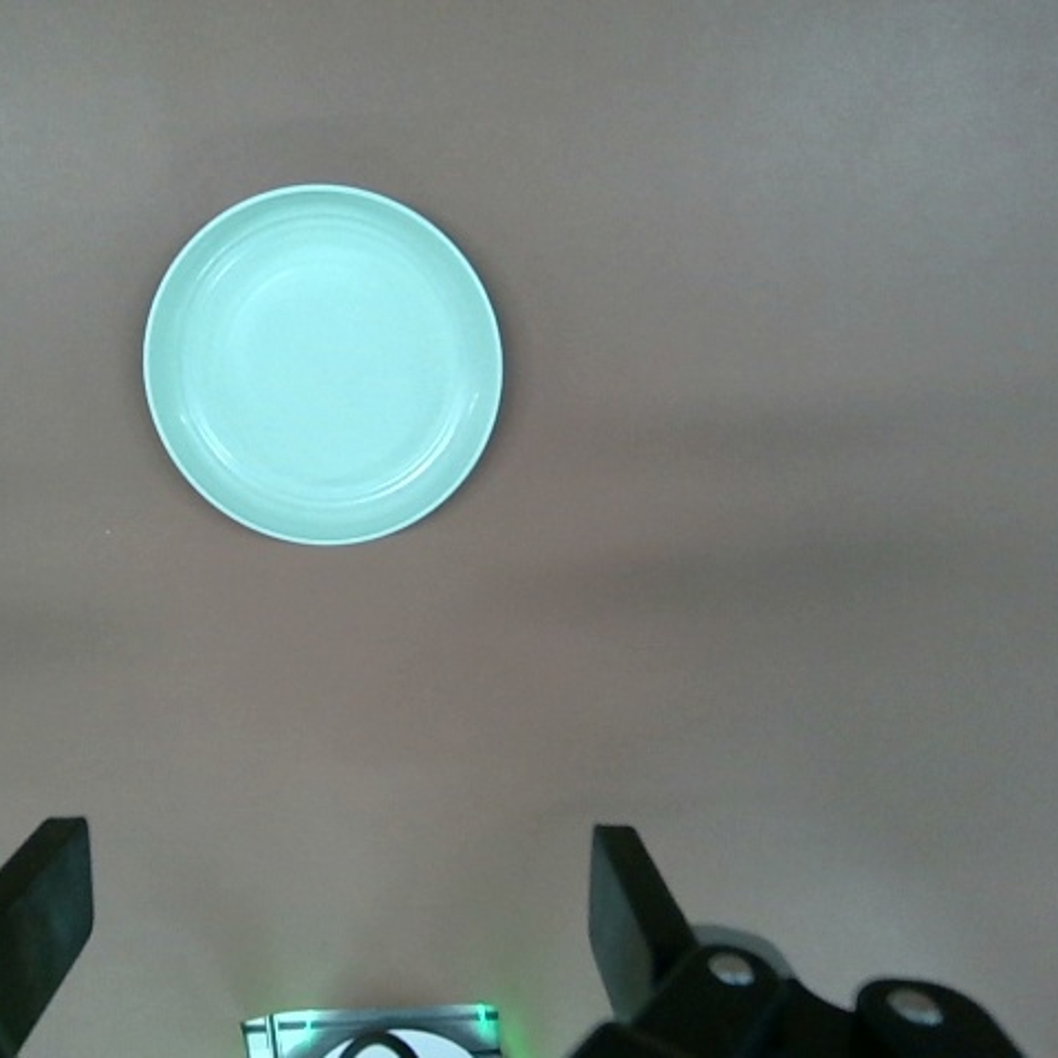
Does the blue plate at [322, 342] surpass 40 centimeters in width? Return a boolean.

False

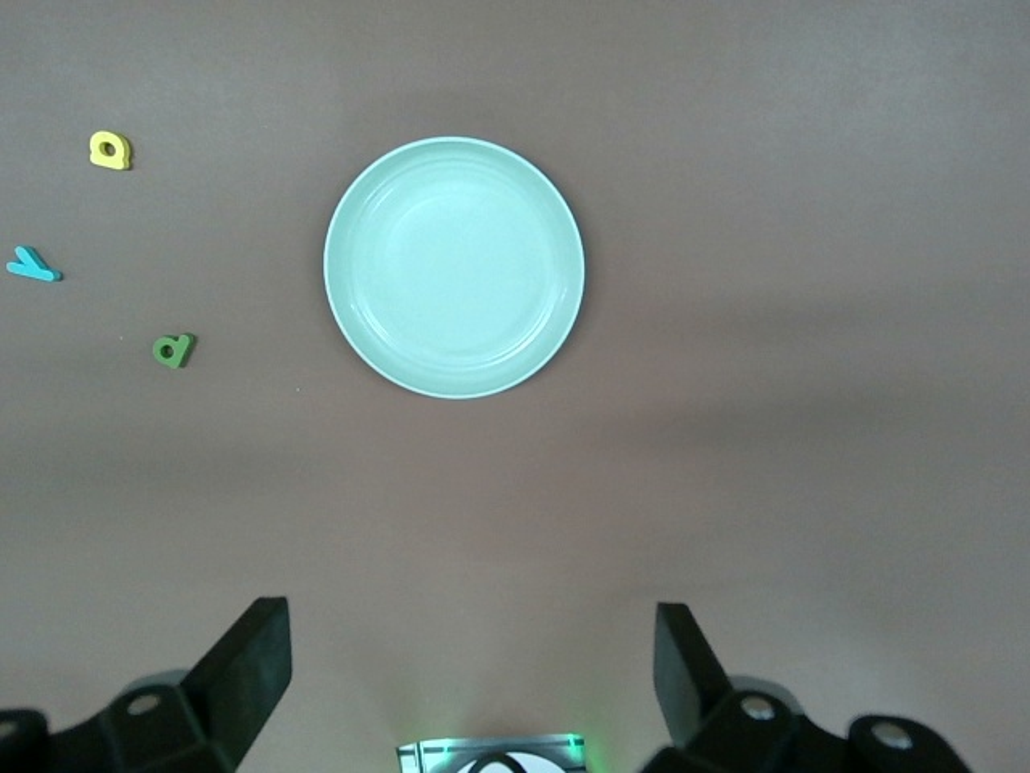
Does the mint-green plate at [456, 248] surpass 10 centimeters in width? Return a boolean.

True

